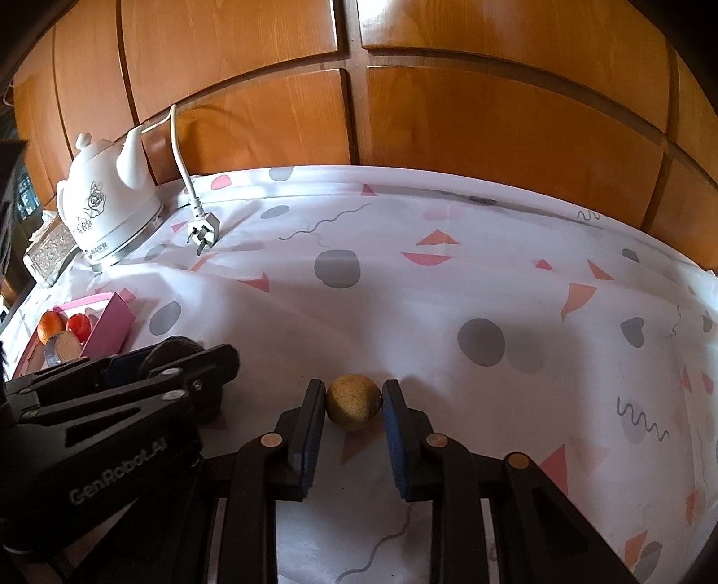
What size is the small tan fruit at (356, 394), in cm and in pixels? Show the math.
True size ≈ 2.4 cm
Endpoints: (333, 423), (369, 379)
Size in pixels = sqrt((369 - 333)^2 + (423 - 379)^2) = 57 px
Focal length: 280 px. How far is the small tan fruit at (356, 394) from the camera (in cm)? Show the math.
Depth = focal length * true size / size in pixels = 280 * 2.4 / 57 = 11.8 cm
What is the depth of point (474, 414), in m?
0.121
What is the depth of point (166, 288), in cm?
18.7
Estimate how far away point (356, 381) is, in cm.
11.2
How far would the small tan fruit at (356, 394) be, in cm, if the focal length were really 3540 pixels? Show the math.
Depth = focal length * true size / size in pixels = 3540 * 2.4 / 57 = 149.1 cm
